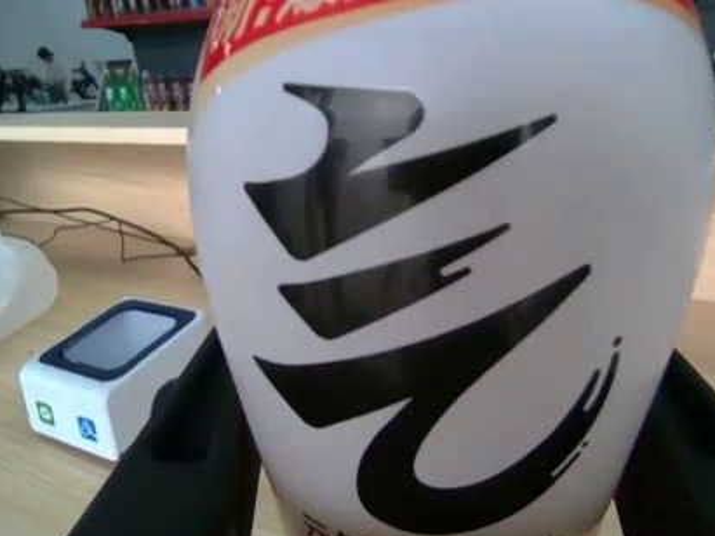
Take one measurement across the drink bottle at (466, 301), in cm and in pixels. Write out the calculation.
Real size ≈ 6.5 cm
Endpoints: (209, 301), (689, 301)
Size in pixels = 689 - 209 = 480 px
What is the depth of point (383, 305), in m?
0.065
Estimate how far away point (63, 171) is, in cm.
82.2
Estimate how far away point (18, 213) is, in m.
0.899
